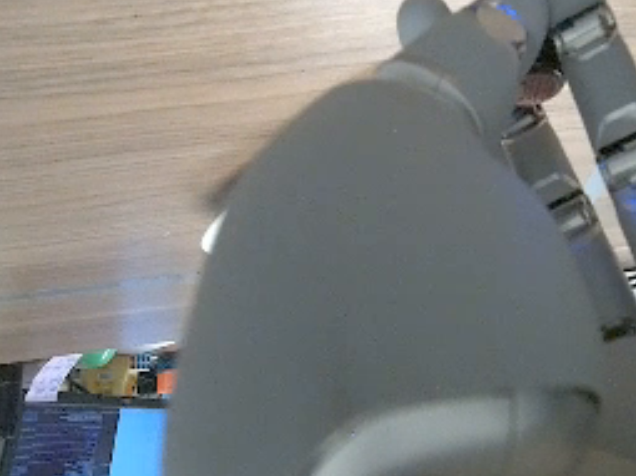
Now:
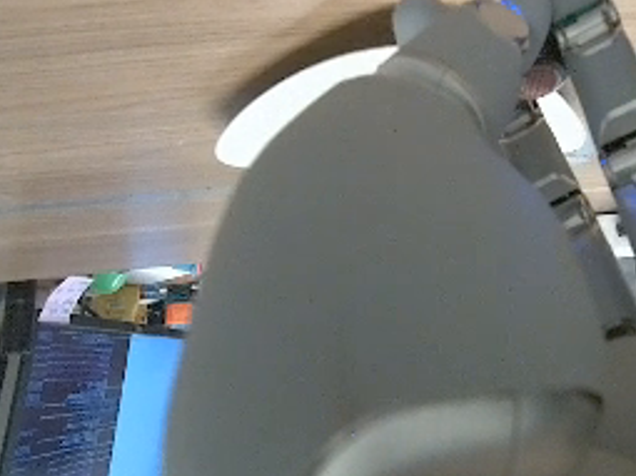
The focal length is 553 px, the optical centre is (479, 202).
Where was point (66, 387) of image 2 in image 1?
[50, 469]
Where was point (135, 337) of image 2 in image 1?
[125, 411]
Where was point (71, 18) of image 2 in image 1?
[56, 131]
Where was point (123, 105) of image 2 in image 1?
[109, 203]
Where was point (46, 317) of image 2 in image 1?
[32, 397]
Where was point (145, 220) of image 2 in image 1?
[135, 302]
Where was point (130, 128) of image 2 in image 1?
[117, 222]
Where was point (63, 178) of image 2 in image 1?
[50, 269]
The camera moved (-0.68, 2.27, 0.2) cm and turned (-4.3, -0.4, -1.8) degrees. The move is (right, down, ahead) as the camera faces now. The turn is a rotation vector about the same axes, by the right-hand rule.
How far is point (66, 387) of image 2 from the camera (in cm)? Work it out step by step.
In image 1: (50, 469)
Lens distortion: small, but non-square pixels can throw off triangulation
Estimated depth ~ 93.1 cm
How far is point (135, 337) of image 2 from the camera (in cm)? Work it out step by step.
In image 1: (125, 411)
Lens distortion: small, but non-square pixels can throw off triangulation
Estimated depth ~ 115.3 cm
